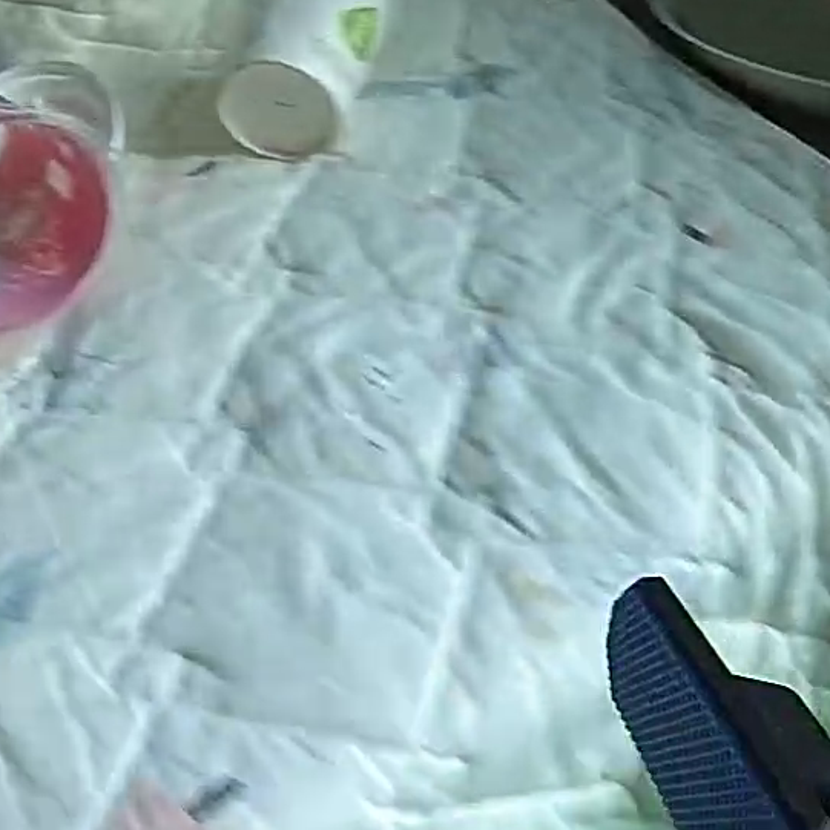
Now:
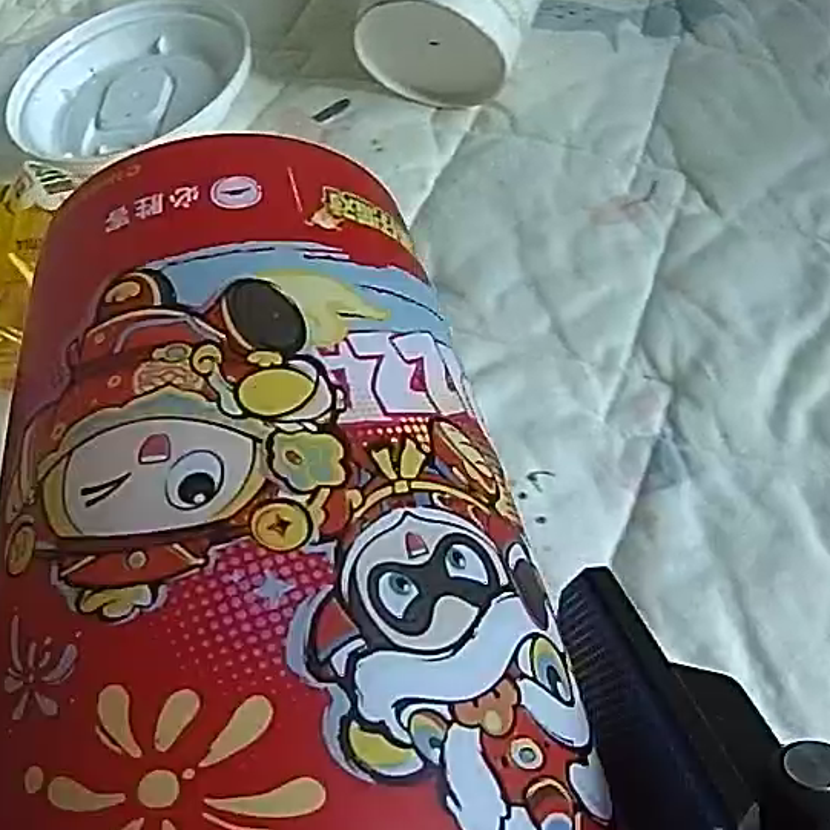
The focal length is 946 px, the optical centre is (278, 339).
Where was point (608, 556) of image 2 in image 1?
[448, 417]
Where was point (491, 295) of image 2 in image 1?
[337, 268]
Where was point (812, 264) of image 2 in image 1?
[596, 221]
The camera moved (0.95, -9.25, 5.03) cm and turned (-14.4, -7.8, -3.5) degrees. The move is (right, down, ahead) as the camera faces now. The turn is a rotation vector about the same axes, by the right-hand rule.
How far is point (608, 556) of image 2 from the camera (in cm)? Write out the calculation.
Match in image 1: (448, 417)
Lens distortion: too large to triangulate
Estimated depth ≈ 21.2 cm
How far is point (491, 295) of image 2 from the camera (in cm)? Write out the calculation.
Match in image 1: (337, 268)
Lens distortion: small
Without the rotation = (337, 268) rotated by (14.4, 7.8, 3.5) degrees = (488, 23)
Disparity in y = 23 - 295 = -272 px
Pixels from centre = 23 - 339 = -316 px
Depth = (focal length · move down - pixels from centre · move ahead) / disparity = (946 · (-9.25) - (-316) · 5.03) / (-272) = (-8750.5 - (-1589.48)) / (-272) = -7161.02 / (-272) = 26.3 cm
